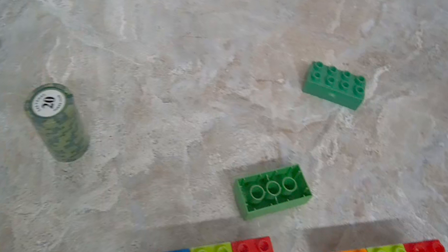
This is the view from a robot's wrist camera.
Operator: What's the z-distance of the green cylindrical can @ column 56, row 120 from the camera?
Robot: 26 centimeters
